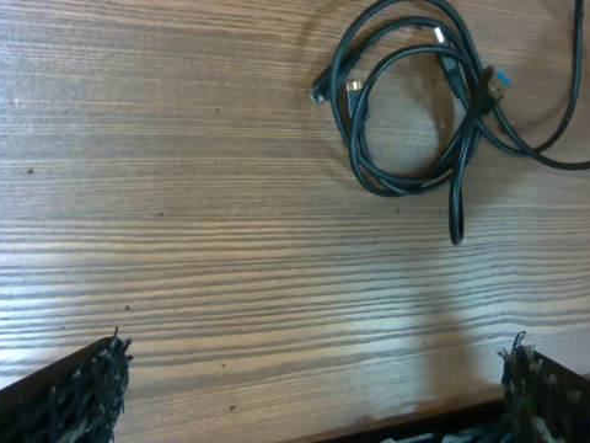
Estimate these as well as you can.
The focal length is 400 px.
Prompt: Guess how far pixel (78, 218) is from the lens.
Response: 26.7 cm.

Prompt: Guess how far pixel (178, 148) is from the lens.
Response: 26.9 cm.

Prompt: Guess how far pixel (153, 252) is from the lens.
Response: 28.6 cm.

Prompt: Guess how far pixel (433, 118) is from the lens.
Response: 30.8 cm.

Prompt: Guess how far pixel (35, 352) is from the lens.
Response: 28.8 cm.

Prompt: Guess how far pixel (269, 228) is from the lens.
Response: 30.2 cm.

